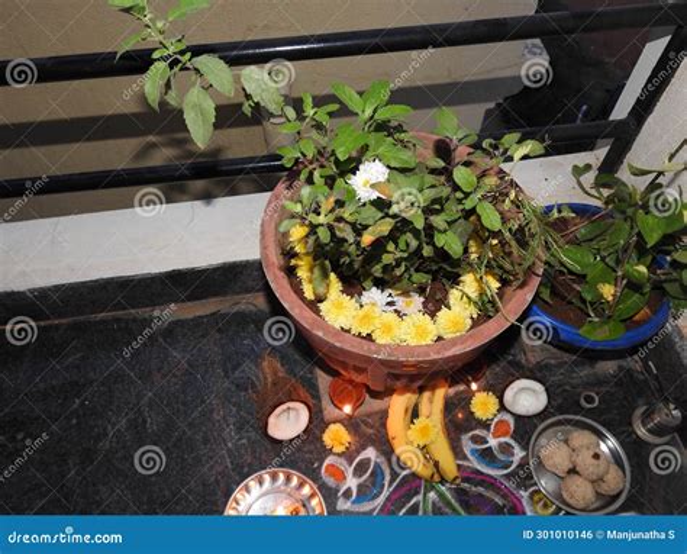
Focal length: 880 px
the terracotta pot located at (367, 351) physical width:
0.31 meters
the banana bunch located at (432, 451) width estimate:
0.08 meters
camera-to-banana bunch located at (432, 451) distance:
1.26 meters
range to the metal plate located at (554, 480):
1.25 meters
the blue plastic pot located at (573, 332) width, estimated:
0.22 meters
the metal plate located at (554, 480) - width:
0.16 meters
